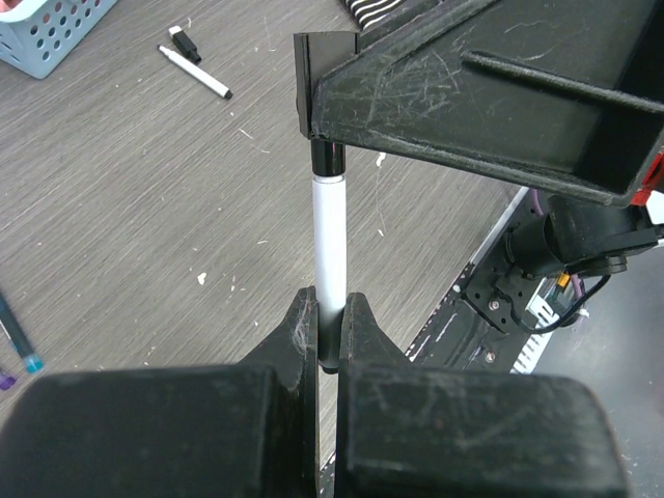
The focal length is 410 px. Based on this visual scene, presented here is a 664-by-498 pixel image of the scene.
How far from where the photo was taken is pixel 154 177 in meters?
0.37

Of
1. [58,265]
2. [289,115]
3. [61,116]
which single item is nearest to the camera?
[58,265]

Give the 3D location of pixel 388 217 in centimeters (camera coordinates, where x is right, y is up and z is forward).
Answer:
(6.0, 3.6, 43.5)

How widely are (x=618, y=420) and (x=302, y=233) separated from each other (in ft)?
1.37

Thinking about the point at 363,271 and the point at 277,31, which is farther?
the point at 277,31

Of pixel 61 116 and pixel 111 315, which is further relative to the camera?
pixel 61 116

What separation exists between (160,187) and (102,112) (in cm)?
8.8

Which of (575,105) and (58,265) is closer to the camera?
(575,105)

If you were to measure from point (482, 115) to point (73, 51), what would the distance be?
42.7 cm

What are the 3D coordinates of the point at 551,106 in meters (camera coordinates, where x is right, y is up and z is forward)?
(0.051, 0.033, 0.093)

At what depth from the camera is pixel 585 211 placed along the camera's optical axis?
1.155ft

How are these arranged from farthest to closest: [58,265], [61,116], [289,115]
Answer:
[289,115]
[61,116]
[58,265]

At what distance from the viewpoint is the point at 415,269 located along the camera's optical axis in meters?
0.43

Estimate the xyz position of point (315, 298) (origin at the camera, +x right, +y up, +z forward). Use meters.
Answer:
(-0.005, -0.014, 0.122)

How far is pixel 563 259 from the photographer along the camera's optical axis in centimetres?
38.2

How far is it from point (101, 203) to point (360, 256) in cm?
24.2

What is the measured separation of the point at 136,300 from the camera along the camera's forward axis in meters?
0.34

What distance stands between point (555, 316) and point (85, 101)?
21.36 inches

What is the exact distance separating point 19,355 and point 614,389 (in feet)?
1.95

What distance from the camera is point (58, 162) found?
348mm

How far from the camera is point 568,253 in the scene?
36.9cm

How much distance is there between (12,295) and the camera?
313mm

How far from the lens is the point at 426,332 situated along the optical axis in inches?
16.31
